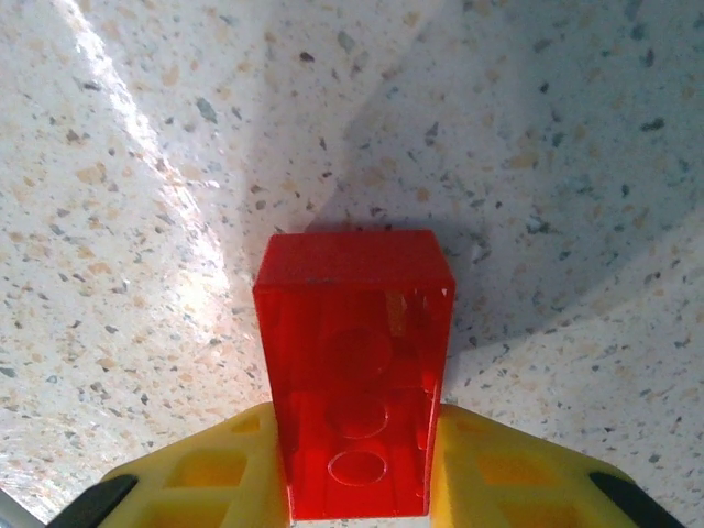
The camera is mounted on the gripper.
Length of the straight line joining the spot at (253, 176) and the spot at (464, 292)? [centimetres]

approximately 5.2 centimetres

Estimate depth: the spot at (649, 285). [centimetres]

approximately 9.8 centimetres

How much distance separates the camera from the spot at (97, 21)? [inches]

approximately 2.7 inches

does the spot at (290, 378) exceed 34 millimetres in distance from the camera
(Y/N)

Y

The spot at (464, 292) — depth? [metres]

approximately 0.097 metres

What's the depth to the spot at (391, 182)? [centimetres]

approximately 8.4 centimetres

